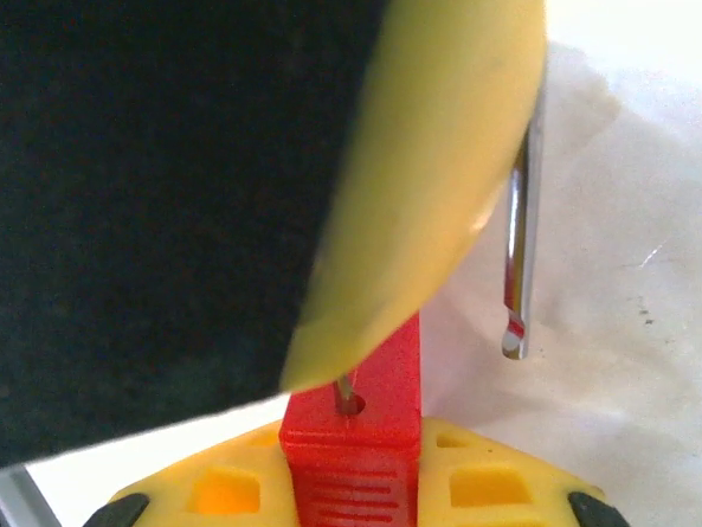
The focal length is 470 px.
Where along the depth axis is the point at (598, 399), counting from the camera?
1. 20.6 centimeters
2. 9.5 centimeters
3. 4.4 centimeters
2
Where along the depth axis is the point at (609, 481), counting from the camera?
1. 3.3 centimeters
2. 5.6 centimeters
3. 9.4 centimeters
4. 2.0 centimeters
3
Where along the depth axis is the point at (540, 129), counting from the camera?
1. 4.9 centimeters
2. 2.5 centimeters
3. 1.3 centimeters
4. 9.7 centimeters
4
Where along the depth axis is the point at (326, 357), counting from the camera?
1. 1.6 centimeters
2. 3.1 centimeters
2
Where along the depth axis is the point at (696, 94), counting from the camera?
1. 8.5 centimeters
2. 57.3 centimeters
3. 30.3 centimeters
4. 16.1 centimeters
1
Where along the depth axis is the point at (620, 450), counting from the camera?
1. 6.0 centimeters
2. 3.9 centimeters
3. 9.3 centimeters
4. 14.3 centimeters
3
